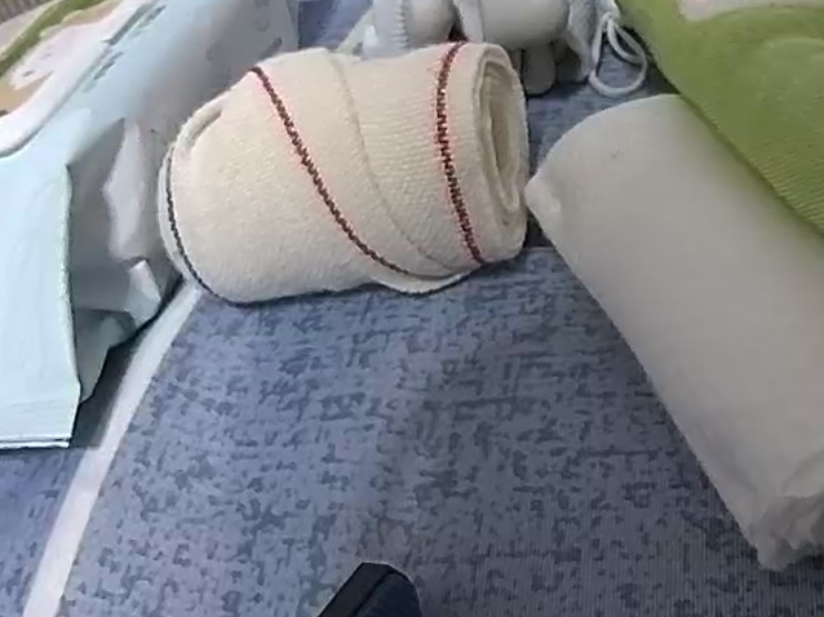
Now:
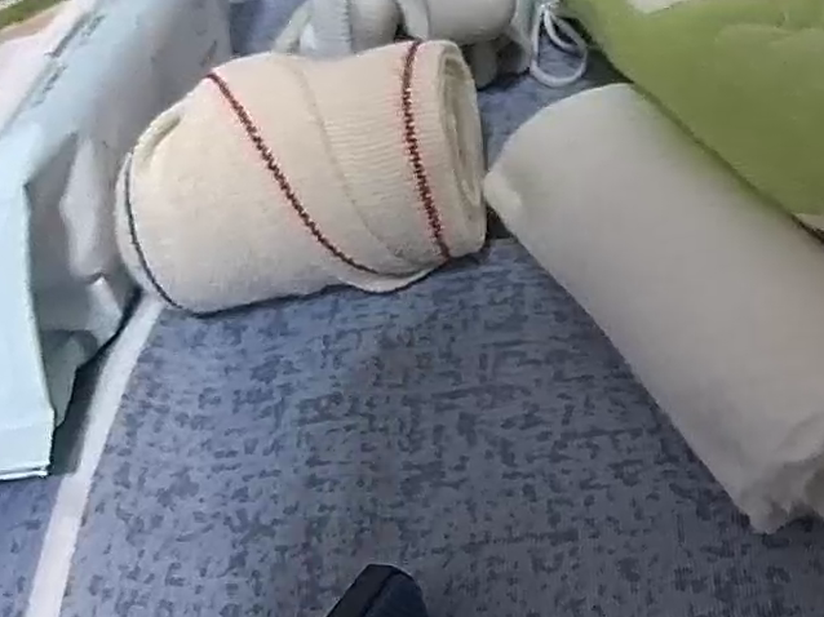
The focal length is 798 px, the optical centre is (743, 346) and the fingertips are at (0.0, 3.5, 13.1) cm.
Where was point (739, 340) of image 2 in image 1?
[758, 365]
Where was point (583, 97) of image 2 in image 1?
[629, 106]
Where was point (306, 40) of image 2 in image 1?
[368, 40]
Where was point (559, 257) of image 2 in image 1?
[591, 269]
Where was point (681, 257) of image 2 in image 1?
[711, 278]
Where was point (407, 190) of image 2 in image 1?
[438, 192]
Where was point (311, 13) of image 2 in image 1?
[374, 13]
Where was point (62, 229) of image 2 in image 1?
[105, 212]
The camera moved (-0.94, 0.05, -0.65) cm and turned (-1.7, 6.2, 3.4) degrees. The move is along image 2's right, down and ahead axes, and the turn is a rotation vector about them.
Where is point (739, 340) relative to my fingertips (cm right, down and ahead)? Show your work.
Same point in image 1: (758, 365)
Lens distortion: small
With the camera's turn undone = (758, 365) rotated by (1.7, -6.2, -3.4) degrees = (672, 343)
Disparity in x = 672 − 739 = -67 px
Pixels from centre = 672 − 743 = -71 px
Depth = (focal length × move right − pixels from centre × move ahead) ÷ disparity = (798 × (-0.94) − (-71) × (-0.65)) ÷ (-67) = (-750.12 − 46.15) ÷ (-67) = -796.27 ÷ (-67) = 11.9 cm
Right of the camera = (x − centre x) × depth ÷ focal length = (739 − 743) × 11.9 ÷ 798 = -0.1 cm
Down from the camera = (y − centre y) × depth ÷ focal length = (340 − 346) × 11.9 ÷ 798 = -0.1 cm
Offset = (right, down, depth) − fingertips = (-0.1, -0.1, 11.9) − (0.0, 3.5, 13.1) = (-0.1, -3.6, -1.2) cm
Between the fingers? no
